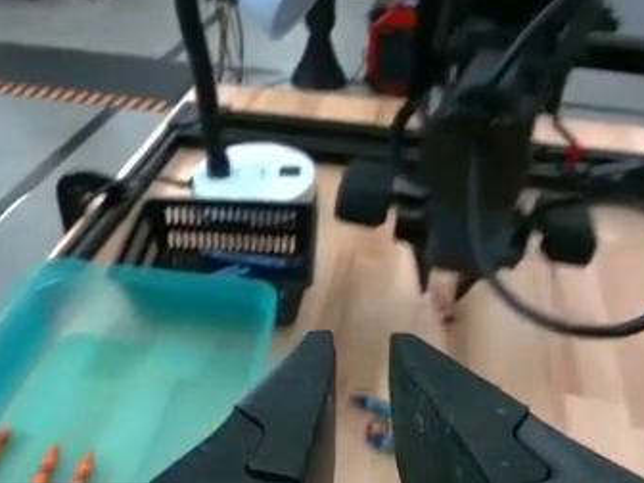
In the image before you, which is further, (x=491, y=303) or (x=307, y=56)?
(x=307, y=56)

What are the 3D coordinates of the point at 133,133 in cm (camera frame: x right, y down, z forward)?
(-76.6, -43.8, 249.9)

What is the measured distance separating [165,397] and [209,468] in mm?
399

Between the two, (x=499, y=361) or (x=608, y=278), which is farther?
(x=608, y=278)

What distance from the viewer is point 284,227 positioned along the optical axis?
1.809 ft

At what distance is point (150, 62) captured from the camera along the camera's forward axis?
307.4 cm

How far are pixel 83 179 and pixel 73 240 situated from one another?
8.5 cm

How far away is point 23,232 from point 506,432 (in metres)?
2.140

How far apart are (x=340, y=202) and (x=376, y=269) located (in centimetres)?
11.5

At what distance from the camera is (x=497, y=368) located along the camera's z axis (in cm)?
46.8

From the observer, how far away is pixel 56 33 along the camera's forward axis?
3.369 meters

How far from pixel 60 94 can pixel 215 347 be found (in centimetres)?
266.1

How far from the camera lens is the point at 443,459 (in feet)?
0.253

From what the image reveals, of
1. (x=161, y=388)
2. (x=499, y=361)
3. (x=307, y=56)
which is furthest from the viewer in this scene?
(x=307, y=56)

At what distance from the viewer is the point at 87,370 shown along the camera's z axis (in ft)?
1.484

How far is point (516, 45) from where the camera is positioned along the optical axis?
0.336m

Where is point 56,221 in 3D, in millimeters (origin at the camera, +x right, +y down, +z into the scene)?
(-876, -66, 2022)

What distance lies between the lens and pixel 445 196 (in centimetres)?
35.0

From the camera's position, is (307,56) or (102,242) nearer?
(102,242)

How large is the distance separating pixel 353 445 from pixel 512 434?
14.14 inches

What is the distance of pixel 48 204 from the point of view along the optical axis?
2.102 meters

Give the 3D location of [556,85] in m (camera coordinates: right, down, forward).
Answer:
(0.137, -0.091, 0.366)

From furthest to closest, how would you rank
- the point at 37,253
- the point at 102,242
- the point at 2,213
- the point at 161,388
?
1. the point at 2,213
2. the point at 37,253
3. the point at 102,242
4. the point at 161,388
